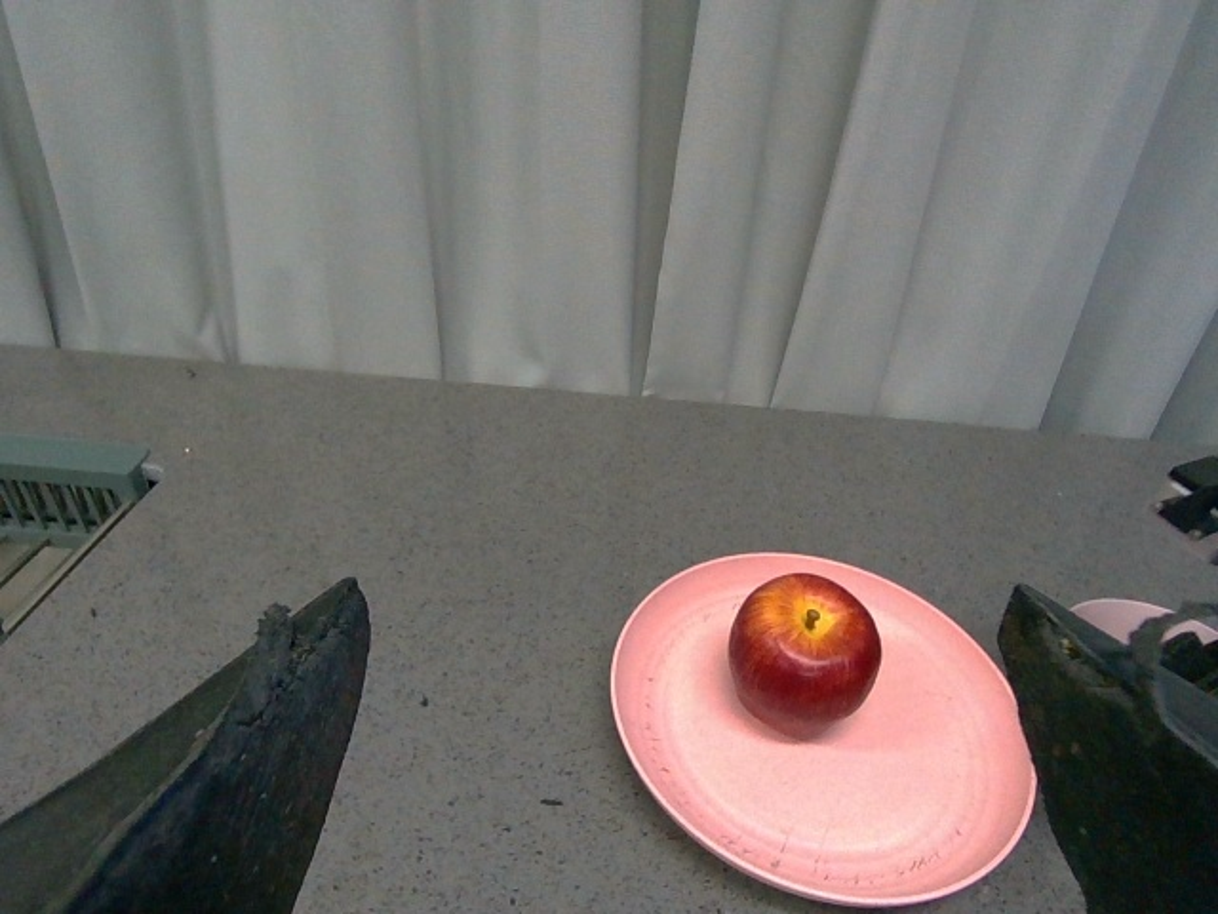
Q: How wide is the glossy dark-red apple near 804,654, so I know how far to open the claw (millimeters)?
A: 78 mm
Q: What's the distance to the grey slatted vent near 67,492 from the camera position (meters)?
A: 0.605 m
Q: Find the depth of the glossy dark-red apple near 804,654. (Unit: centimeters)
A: 38.1 cm
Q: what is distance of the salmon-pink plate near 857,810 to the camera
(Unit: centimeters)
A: 37.9 cm
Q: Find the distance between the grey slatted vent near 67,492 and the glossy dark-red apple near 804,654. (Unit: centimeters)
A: 58.3 cm
